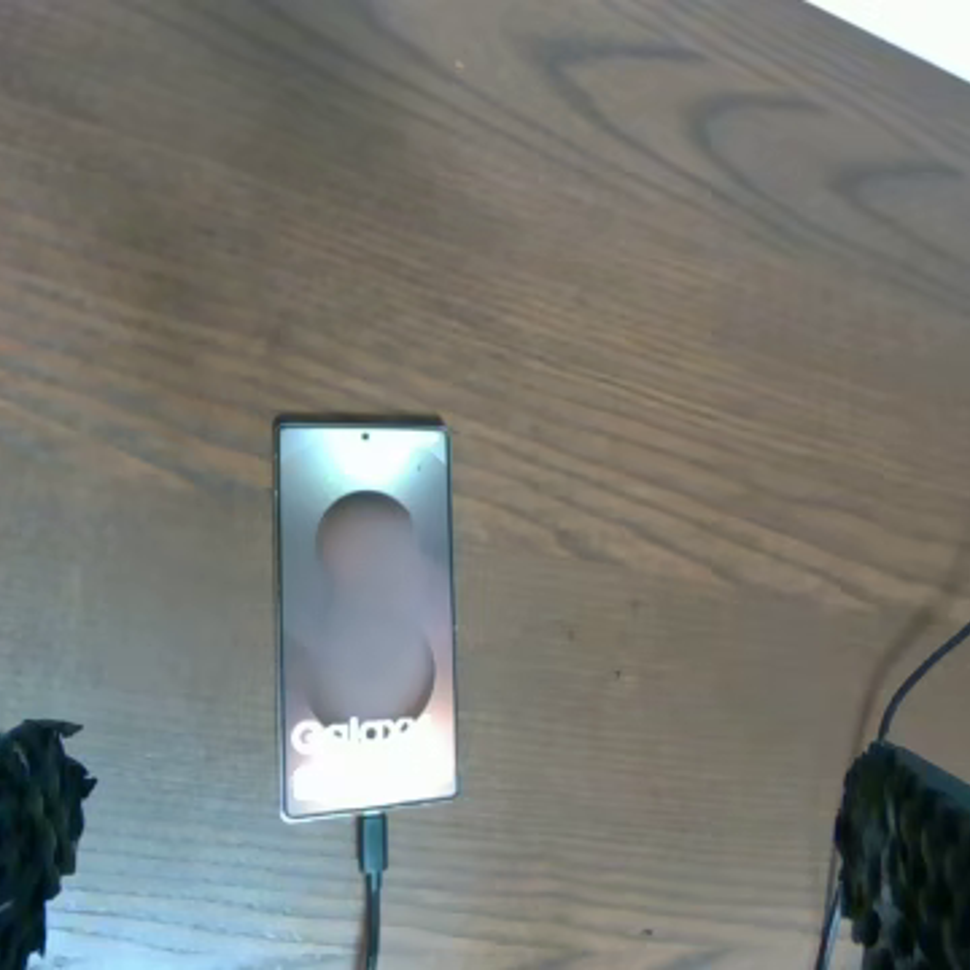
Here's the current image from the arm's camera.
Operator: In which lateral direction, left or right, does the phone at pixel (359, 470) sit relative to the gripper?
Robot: left
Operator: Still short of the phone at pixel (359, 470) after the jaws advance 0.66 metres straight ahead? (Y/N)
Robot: N
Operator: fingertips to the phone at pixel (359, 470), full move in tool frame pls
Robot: 0.043 metres to the left, 0.087 metres down, 0.270 metres forward
